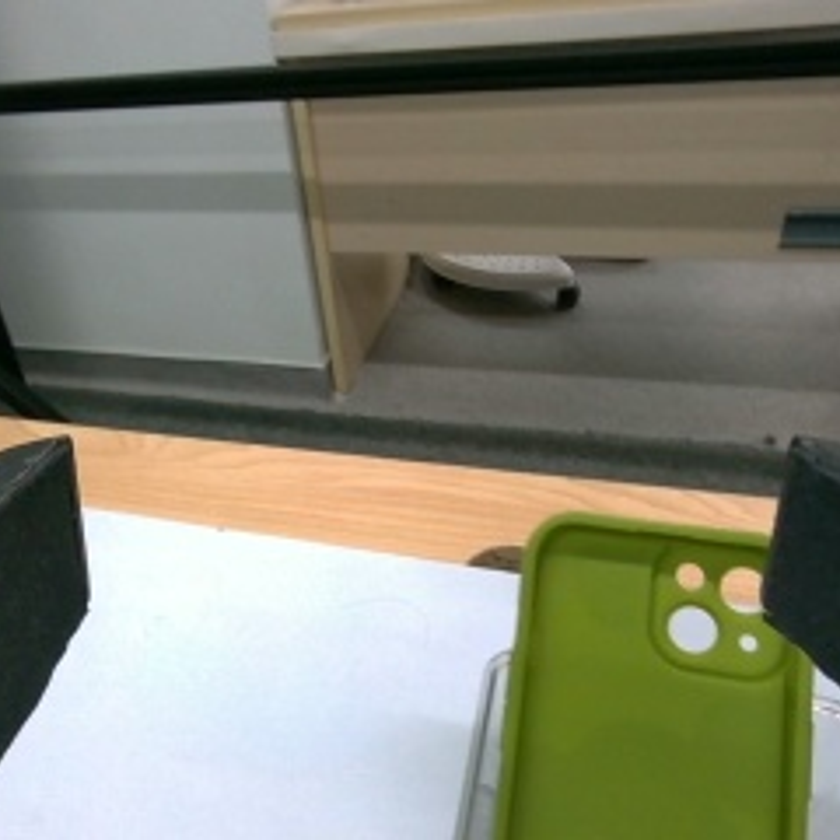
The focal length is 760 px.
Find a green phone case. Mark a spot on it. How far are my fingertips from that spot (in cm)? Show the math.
Where the fingertips would meet: pixel (415, 463), depth ≈ 11.2 cm
Green phone case: pixel (652, 729), depth ≈ 20.5 cm
Forward = object depth - fingertip depth = 20.5 - 11.2 = 9.3 cm
Right of the fingertips ≈ 7.2 cm
Down from the fingertips ≈ 7.8 cm
Total distance = √(forward² + right² + down²) = √(9.3² + 7.2² + 7.8²) = 14.1 cm
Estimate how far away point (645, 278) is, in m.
1.98
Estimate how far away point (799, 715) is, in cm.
19.4
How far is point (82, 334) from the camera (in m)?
1.76
